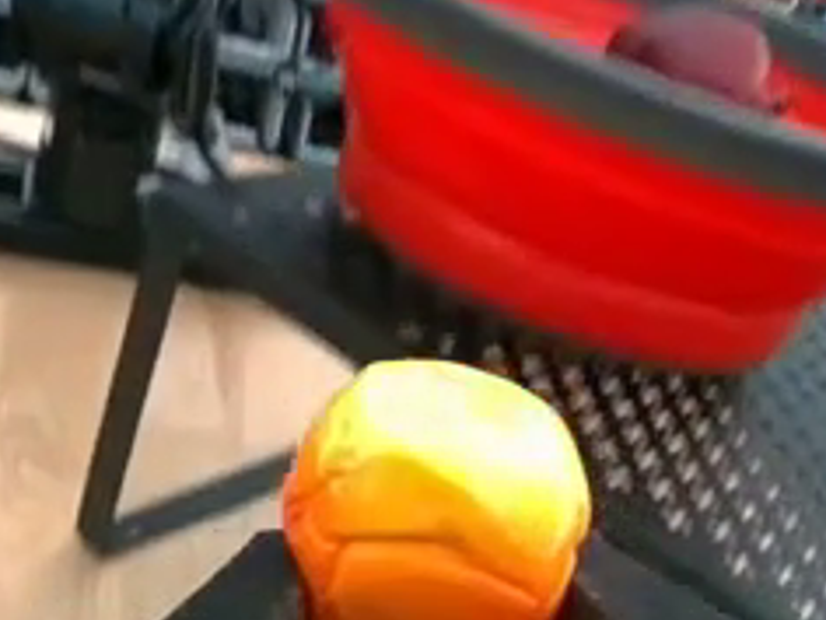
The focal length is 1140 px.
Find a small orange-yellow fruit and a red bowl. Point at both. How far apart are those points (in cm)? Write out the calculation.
Small orange-yellow fruit: pixel (432, 492), depth: about 8.9 cm
Red bowl: pixel (642, 215), depth: about 25.4 cm
Difference in the image plane: about 8.1 cm
Depth difference = 25.4 - 8.9 = 16.5 cm
Straight-line distance = sqrt(difference in the image plane^2 + depth difference^2) = sqrt(8.1^2 + 16.5^2) = 18.4 cm
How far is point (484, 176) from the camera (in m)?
0.268
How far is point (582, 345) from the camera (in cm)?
28.7
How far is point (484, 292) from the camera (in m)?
0.287
